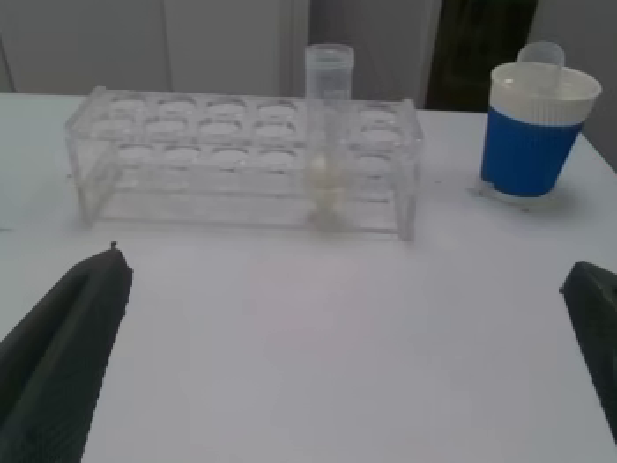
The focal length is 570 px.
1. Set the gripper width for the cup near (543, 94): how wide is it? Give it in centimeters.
approximately 6.7 cm
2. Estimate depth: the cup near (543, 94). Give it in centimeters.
approximately 40.8 cm
